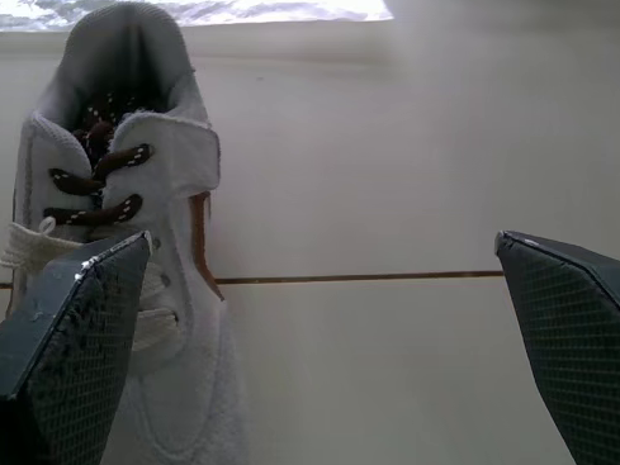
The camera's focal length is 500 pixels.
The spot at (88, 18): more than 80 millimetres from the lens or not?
Yes
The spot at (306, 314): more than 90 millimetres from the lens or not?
Yes
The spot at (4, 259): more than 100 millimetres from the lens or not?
Yes
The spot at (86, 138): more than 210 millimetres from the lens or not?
No
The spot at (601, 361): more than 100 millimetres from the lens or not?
No
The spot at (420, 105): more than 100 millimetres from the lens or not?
Yes
